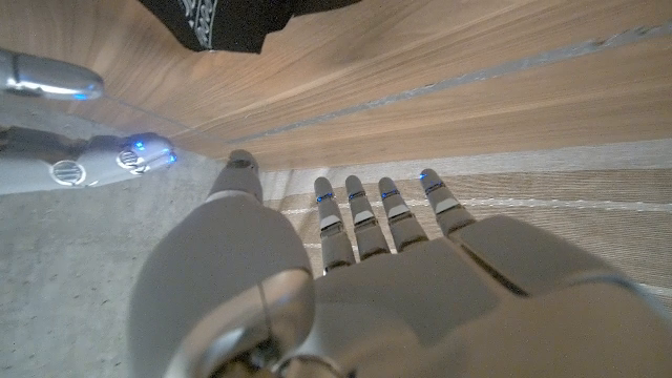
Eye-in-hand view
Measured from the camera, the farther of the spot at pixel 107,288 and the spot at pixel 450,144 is the spot at pixel 107,288.
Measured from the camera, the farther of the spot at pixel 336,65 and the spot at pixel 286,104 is the spot at pixel 286,104.
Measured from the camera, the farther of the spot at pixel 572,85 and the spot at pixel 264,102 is the spot at pixel 264,102.
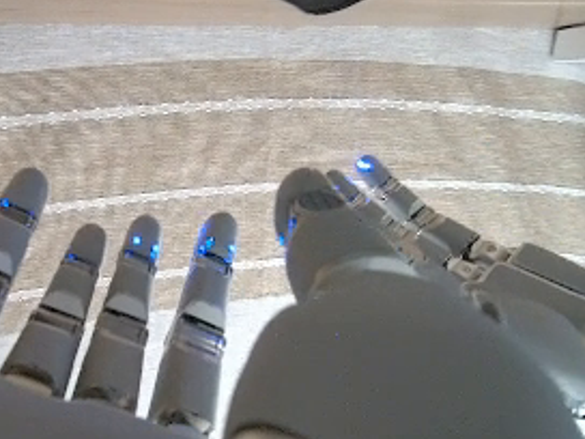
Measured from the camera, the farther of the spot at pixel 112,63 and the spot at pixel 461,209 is the spot at pixel 461,209.
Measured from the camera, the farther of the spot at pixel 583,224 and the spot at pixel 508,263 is the spot at pixel 583,224.
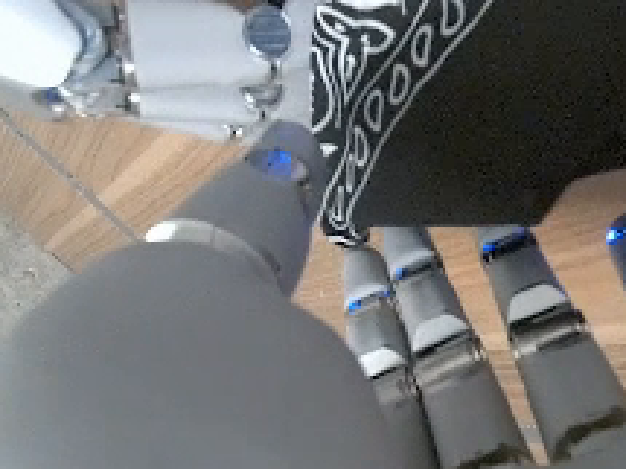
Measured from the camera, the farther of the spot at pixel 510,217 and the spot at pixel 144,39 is the spot at pixel 144,39.
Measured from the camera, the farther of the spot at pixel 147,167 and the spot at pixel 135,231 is the spot at pixel 135,231.
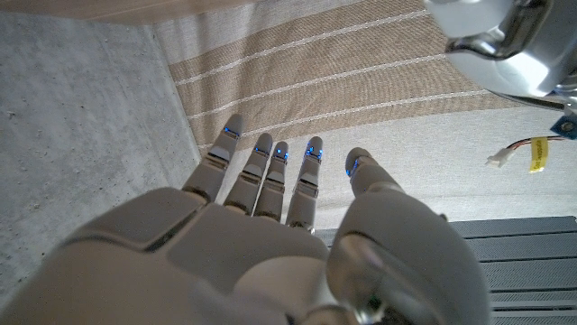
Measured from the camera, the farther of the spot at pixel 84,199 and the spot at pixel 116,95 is the spot at pixel 116,95.
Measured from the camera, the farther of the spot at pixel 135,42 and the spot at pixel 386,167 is the spot at pixel 386,167.
